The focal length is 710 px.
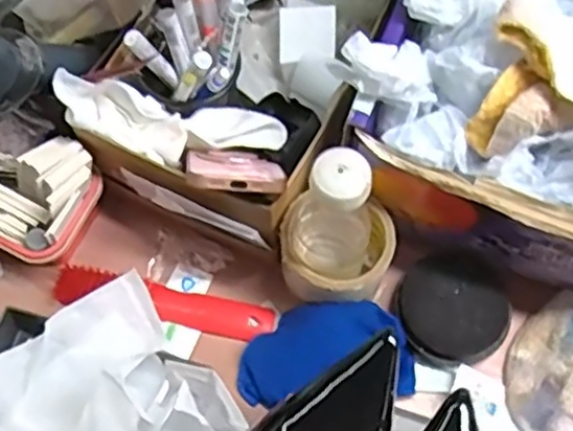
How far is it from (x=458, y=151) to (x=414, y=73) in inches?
2.57

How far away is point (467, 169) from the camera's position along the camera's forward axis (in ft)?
1.75

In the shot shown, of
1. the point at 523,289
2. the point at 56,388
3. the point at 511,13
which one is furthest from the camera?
the point at 523,289

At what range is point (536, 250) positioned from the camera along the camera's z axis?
55.6 centimetres

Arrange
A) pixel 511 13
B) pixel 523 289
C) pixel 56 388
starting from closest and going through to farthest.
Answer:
pixel 511 13 → pixel 56 388 → pixel 523 289

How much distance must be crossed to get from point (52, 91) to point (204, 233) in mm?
178

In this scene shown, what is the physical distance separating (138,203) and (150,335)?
0.486ft

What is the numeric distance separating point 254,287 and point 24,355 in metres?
0.20

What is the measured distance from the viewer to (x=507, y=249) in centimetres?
58.2

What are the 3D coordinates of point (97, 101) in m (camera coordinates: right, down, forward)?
(-0.154, -0.093, 0.580)

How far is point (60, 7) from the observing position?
584 mm

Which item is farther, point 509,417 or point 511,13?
point 509,417

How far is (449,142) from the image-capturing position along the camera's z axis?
52.1 cm

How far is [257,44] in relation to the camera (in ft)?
2.18

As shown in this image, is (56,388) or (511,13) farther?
(56,388)

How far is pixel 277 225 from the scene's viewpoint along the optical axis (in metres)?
0.57

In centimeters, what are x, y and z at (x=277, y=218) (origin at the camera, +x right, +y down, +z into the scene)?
(-0.7, 0.2, 56.8)

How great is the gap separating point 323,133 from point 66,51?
249 millimetres

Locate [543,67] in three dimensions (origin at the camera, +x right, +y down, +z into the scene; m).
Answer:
(0.173, -0.100, 0.483)

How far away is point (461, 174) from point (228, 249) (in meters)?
0.21

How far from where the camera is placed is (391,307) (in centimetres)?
62.0

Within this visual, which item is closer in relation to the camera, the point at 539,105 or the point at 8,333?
the point at 539,105

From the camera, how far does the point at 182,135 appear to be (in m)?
0.58
